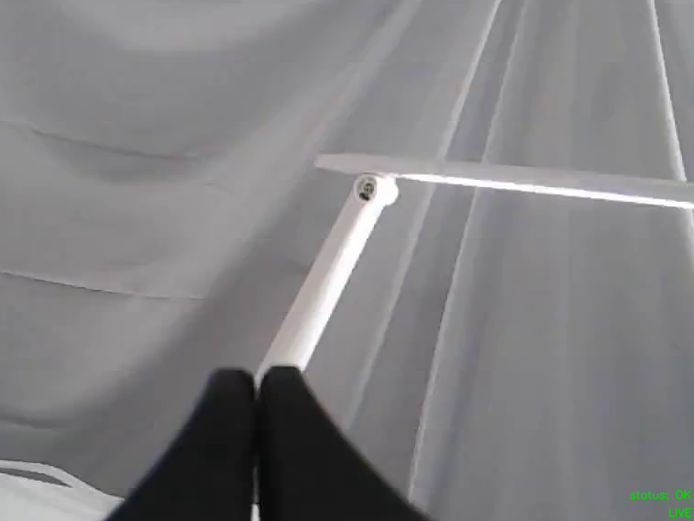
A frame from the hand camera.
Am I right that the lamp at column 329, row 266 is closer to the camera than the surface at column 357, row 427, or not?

yes

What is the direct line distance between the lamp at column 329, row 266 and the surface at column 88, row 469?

around 90 centimeters

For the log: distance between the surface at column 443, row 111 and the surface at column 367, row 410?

around 51 centimeters

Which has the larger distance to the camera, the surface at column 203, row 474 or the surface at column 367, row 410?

the surface at column 367, row 410

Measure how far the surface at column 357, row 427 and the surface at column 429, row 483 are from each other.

around 15 centimeters

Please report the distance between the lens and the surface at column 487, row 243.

around 144 centimeters

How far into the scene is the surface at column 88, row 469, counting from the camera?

around 130 centimeters

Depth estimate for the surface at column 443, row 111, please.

around 139 centimeters

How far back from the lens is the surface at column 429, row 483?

around 143 centimeters

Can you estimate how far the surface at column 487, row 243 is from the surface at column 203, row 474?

around 138 centimeters

